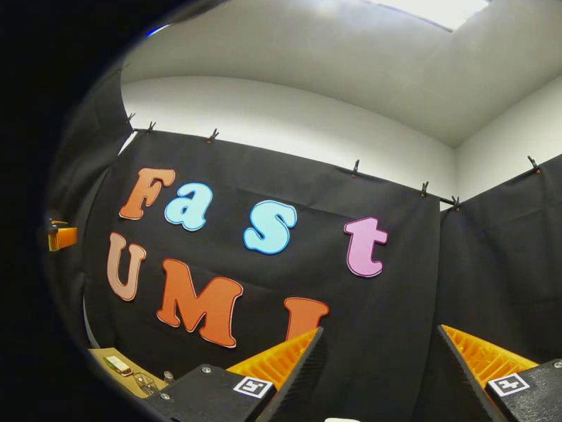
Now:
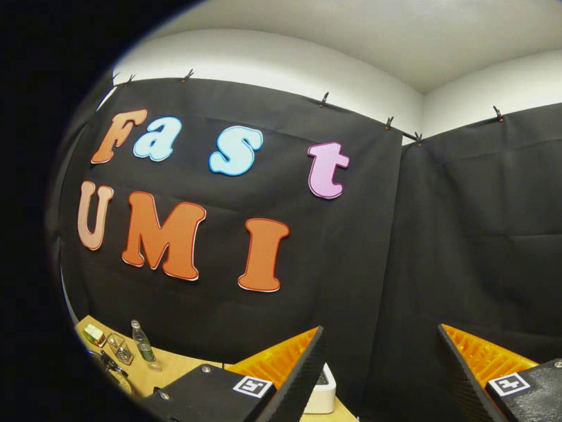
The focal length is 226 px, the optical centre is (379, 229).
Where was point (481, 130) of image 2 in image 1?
[519, 186]
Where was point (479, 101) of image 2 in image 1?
[510, 149]
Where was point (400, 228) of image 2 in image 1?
[446, 300]
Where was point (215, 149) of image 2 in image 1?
[249, 224]
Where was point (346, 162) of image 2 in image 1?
[384, 237]
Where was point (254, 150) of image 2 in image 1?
[288, 228]
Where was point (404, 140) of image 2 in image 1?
[441, 206]
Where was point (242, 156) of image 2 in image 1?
[276, 234]
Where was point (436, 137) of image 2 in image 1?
[474, 200]
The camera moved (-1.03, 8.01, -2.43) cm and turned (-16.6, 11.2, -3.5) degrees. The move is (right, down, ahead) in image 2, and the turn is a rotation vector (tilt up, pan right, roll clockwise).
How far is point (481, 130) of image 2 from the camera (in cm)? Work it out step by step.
In image 1: (519, 186)
Lens distortion: too large to triangulate
Depth by eye ≈ 75.4 cm
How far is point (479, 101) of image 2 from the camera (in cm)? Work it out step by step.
In image 1: (510, 149)
Lens distortion: too large to triangulate
Depth by eye ≈ 121.6 cm
